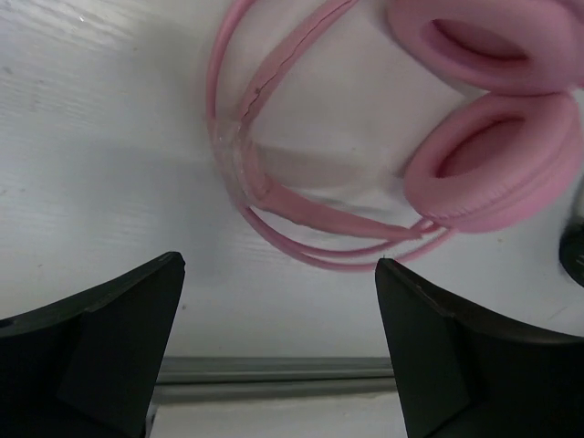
Operator: What's the distance between the gripper's fingertips and the headphones? Give it in centimetres.
Robot: 14.3 cm
